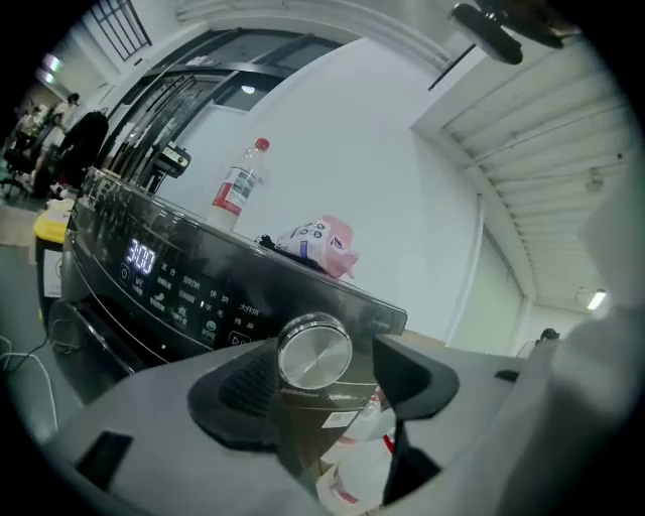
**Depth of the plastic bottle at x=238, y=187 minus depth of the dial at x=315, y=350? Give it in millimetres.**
by 155mm

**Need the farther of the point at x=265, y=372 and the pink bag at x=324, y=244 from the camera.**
The pink bag at x=324, y=244 sits farther back.

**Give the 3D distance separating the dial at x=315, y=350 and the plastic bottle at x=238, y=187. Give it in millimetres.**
Roughly 312mm.

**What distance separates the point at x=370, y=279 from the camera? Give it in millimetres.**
971mm, roughly.

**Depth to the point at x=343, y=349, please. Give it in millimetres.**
It's 113mm away.

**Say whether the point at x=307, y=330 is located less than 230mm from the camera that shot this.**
yep

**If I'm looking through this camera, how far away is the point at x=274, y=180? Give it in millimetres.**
Depth: 841mm.

